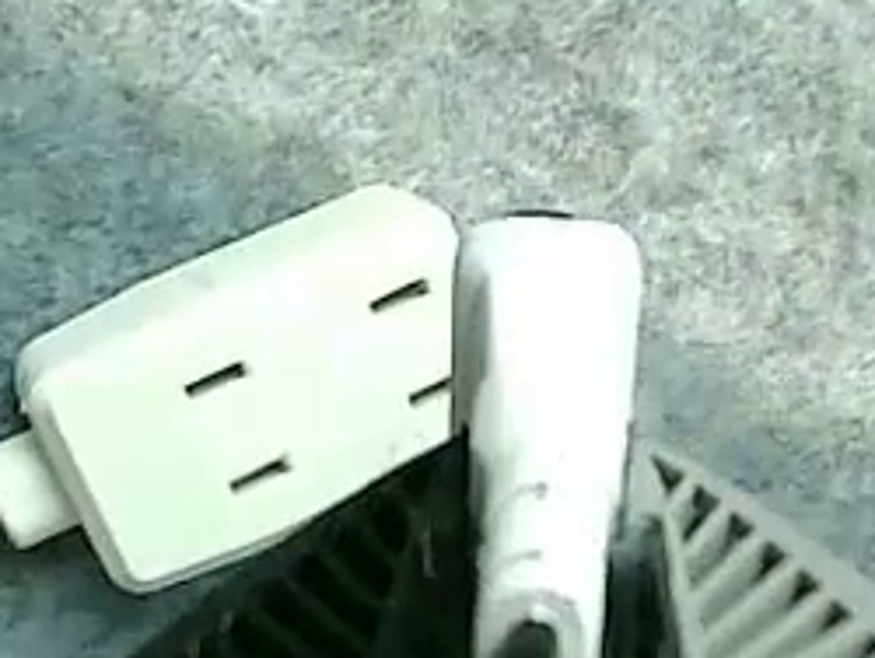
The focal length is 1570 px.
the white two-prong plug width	12 mm.
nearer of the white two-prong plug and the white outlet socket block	The white two-prong plug.
